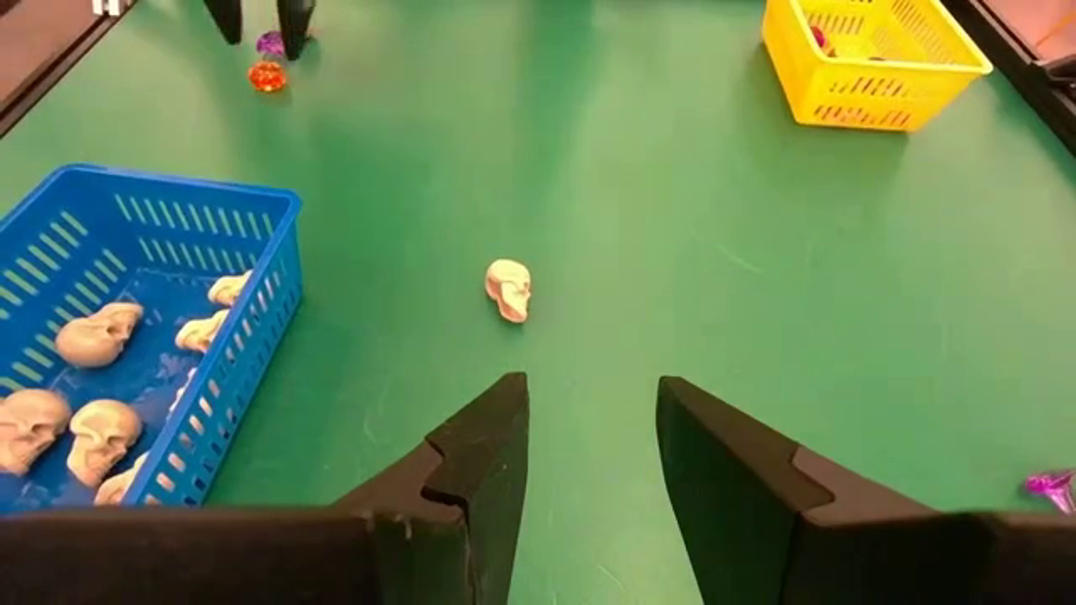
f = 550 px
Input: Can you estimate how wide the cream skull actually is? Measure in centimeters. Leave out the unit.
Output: 2.2
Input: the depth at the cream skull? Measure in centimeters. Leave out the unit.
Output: 26.7
